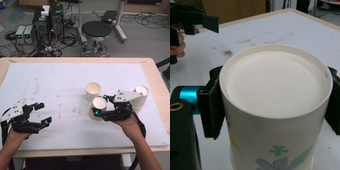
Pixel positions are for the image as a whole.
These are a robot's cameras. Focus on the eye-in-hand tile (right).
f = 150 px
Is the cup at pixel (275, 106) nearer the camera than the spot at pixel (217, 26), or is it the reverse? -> the cup at pixel (275, 106)
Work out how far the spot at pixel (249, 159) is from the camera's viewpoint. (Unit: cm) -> approx. 8.8 cm
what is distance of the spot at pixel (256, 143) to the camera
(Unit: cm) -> approx. 7.7 cm
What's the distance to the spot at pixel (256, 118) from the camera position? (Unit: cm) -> approx. 6.5 cm
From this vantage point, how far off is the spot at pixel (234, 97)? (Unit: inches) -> approx. 3.0 in
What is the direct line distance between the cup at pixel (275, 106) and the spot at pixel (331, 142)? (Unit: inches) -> approx. 7.2 in
